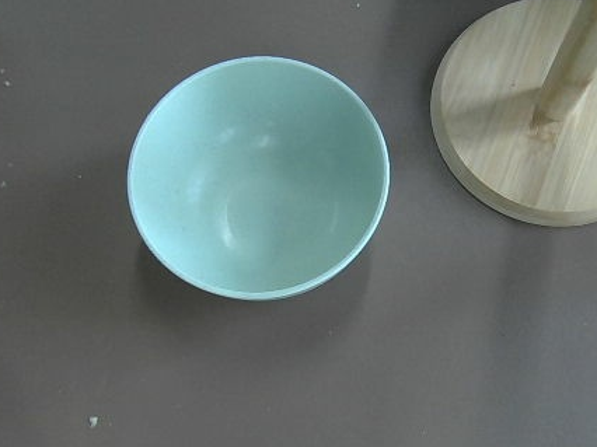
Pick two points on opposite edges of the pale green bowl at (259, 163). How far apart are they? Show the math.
Actual size ≈ 13.3 cm
Opposite edges: (128, 178), (388, 178)
Size in the image = 388 - 128 = 260 px
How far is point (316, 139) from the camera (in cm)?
37.0
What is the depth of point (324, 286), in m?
0.378
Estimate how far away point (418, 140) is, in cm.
39.9
